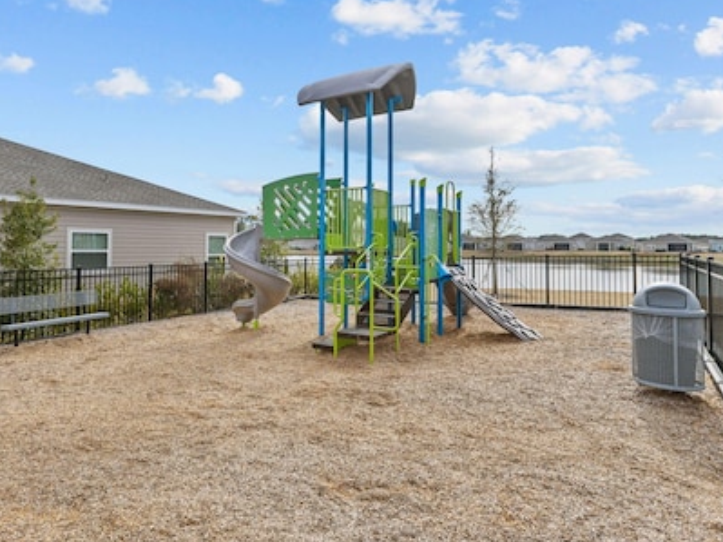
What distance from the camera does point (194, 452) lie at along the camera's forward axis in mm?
4230

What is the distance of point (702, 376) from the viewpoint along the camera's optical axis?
620 cm

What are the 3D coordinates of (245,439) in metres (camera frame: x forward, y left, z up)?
(4.58, 1.01, -1.44)

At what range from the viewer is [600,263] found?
686 inches

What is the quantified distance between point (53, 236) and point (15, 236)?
10.2 ft

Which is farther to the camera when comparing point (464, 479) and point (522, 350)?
point (522, 350)

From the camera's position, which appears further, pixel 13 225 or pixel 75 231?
pixel 75 231

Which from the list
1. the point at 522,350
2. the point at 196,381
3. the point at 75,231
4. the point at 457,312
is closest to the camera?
the point at 196,381

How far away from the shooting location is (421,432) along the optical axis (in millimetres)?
5008

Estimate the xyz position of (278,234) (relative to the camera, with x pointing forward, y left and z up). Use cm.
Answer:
(981, 158, 68)

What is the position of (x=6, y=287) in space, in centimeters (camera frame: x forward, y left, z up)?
(929, 668, -32)

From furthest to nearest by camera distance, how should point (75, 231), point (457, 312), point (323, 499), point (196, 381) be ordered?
1. point (75, 231)
2. point (457, 312)
3. point (196, 381)
4. point (323, 499)

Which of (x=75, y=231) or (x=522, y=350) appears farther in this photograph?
(x=75, y=231)

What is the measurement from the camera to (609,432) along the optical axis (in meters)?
5.19

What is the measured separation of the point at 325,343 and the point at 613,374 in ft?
12.9

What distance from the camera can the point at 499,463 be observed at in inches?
170

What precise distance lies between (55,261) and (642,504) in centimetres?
1168

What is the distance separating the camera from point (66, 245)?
13.1 m

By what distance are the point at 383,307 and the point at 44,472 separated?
619 centimetres

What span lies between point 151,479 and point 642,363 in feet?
17.2

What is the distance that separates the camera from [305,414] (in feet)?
17.8

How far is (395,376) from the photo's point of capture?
23.8 ft

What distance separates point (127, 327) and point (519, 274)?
13174 mm
